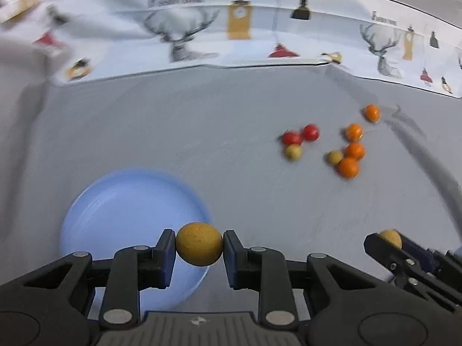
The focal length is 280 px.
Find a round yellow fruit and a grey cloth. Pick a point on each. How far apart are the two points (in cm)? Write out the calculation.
Round yellow fruit: at (199, 243), depth ≈ 12.8 cm
Grey cloth: at (209, 129), depth ≈ 47.3 cm
Difference across the image ≈ 10.5 cm
Depth difference = 47.3 − 12.8 = 34.5 cm
Distance = √(difference across the image² + depth difference²) = √(10.5² + 34.5²) = 36.1 cm
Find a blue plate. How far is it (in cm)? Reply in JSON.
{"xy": [119, 203], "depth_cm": 36.9}
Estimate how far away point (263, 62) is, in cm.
58.2
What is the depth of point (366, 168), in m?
0.458
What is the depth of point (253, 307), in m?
0.315
